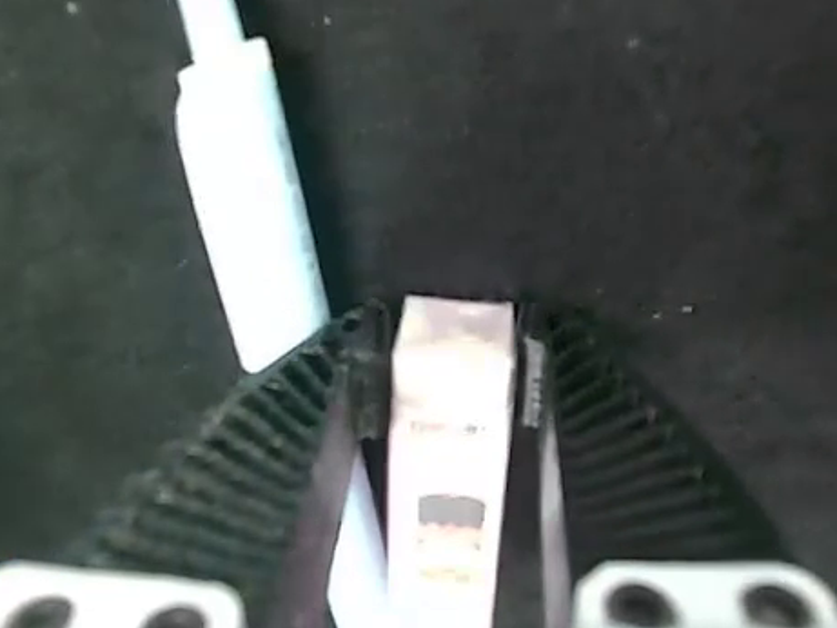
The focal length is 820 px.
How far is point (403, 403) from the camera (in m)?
0.116
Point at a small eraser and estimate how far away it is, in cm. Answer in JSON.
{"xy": [451, 494], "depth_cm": 12.2}
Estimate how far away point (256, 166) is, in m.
0.106
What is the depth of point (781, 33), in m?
0.101
